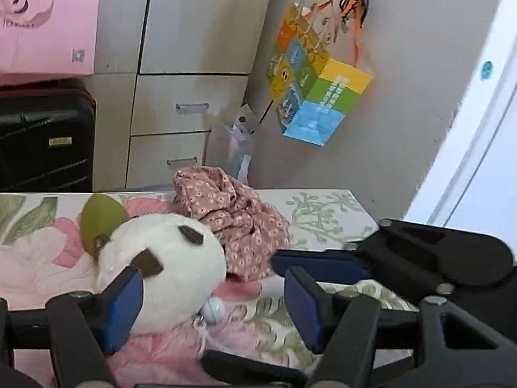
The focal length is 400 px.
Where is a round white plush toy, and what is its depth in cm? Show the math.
Location: (179, 258)
Edge pixels: (125, 223), (195, 313)
Apparent size = sqrt((195 - 125)**2 + (313 - 223)**2) = 114 px
True size ~ 7.1 cm
Depth = focal length * true size / apparent size = 400 * 7.1 / 114 = 24.9 cm
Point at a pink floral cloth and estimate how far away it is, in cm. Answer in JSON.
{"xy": [251, 229], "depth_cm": 30.6}
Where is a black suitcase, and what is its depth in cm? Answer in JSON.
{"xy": [27, 136], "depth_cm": 72.2}
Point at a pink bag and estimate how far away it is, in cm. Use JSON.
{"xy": [23, 13], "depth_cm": 68.1}
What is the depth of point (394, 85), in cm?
68.8
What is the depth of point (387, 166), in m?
0.720
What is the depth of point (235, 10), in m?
1.014
